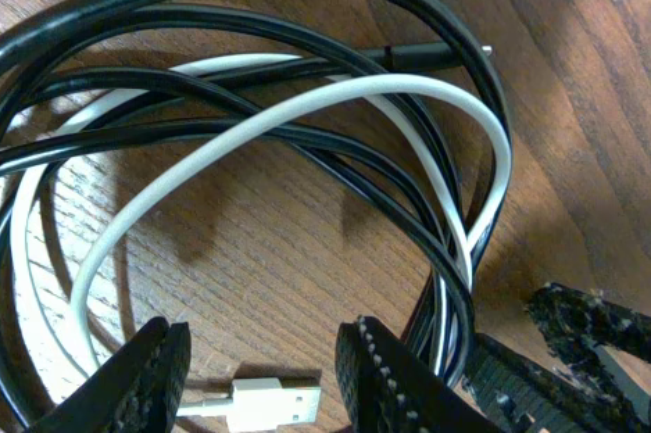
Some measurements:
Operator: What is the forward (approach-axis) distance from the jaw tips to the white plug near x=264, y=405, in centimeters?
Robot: Something like 1.7 centimetres.
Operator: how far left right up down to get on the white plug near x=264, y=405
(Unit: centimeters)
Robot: It needs 0.1 centimetres to the right and 4.3 centimetres down.
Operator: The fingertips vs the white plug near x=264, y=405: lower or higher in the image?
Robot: In the image, the fingertips appear higher than the white plug near x=264, y=405.
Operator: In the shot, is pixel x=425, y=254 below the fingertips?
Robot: No.
